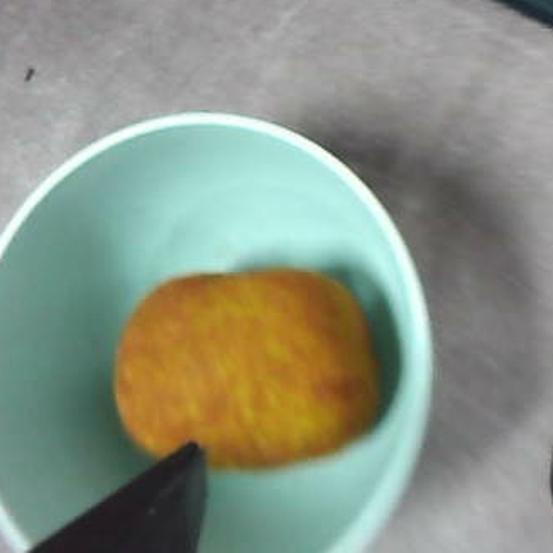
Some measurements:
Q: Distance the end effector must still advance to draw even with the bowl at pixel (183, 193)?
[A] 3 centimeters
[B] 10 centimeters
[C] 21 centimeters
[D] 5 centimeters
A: B
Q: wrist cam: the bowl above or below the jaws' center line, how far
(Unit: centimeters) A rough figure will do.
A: 2 centimeters up
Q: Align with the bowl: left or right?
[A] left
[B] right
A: A
